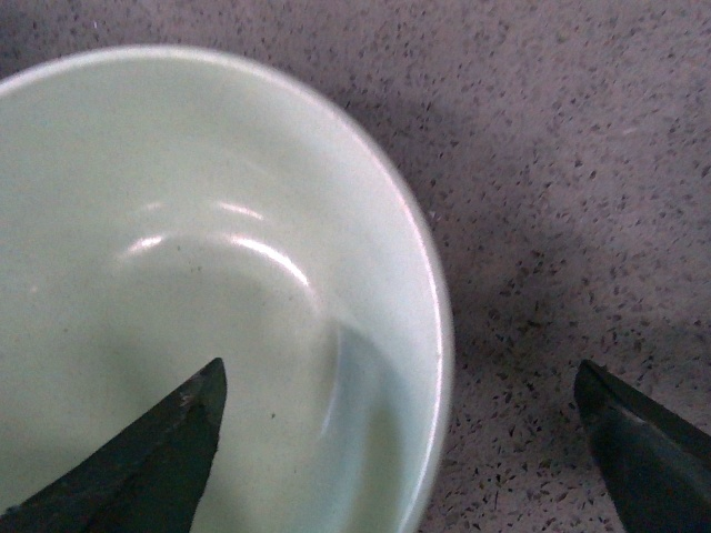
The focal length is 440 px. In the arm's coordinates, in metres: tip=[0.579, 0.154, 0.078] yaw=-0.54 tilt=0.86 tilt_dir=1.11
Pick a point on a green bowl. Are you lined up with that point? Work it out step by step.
Green bowl: pixel (200, 278)
Going straight down, the gripper lands at: (391, 375)
Error right in the image ≈ -0.058 m
Error up in the image ≈ 0.031 m
Image right, in the arm's axes = (cos(yaw), sin(yaw)) = (cos(-0.54), sin(-0.54)) = (0.858, -0.514)
Image up, in the arm's axes = (-sin(yaw), cos(yaw)) = (0.514, 0.858)
Move = error right × image right + error up × image up = -0.058 × (0.858, -0.514) + 0.031 × (0.514, 0.858) = (-0.034, 0.056) m
Target = tip + move = (0.579, 0.154) + (-0.034, 0.056) = (0.545, 0.210) m
Distance to move = √((-0.034)² + 0.056²) = 0.066 m
Lined up (within 0.02 m)? 0.066 ≥ 0.02, so no
